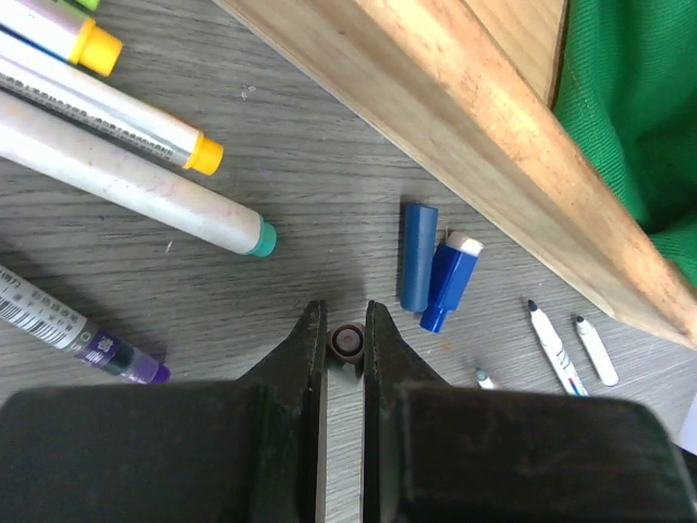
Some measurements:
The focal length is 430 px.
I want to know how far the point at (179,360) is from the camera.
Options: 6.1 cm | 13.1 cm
13.1 cm

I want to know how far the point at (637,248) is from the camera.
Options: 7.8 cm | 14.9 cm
14.9 cm

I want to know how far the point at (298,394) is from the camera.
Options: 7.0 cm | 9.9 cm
7.0 cm

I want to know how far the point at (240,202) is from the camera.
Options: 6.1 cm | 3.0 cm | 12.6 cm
12.6 cm

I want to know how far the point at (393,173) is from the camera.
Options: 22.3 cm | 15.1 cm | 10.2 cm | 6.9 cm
15.1 cm

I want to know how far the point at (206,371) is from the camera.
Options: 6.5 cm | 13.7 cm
13.7 cm

